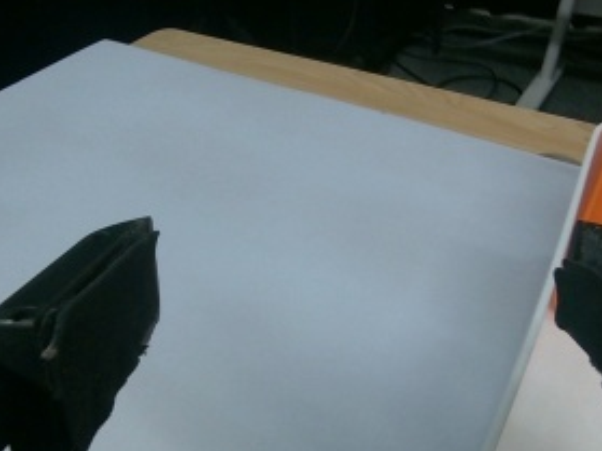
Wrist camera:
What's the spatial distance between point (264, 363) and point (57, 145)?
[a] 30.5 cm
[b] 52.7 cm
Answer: [a] 30.5 cm
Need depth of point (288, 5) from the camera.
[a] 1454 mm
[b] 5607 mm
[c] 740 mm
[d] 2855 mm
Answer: [a] 1454 mm
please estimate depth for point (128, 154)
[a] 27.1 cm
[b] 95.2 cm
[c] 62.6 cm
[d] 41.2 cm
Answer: [d] 41.2 cm
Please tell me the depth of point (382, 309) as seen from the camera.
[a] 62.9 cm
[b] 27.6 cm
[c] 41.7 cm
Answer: [b] 27.6 cm
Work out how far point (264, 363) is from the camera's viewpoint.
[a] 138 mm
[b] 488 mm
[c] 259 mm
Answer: [c] 259 mm
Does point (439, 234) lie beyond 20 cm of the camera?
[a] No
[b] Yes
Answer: [b] Yes
